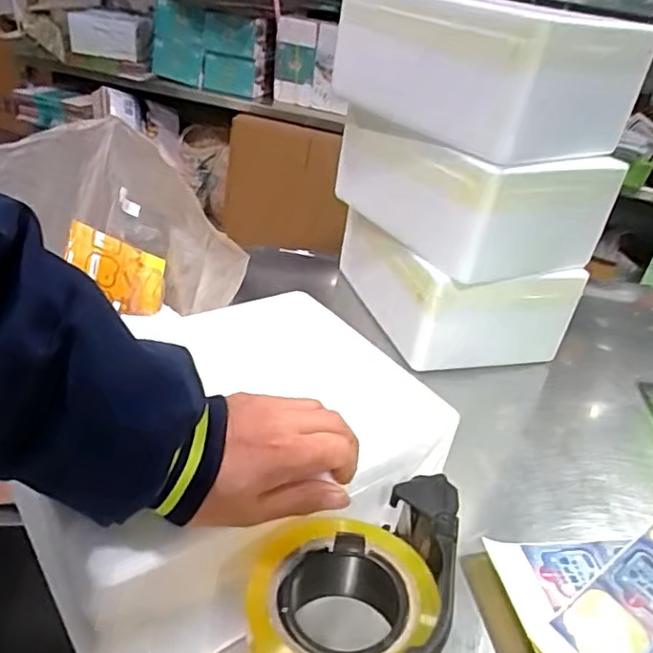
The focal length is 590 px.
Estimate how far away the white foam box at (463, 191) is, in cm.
77.1
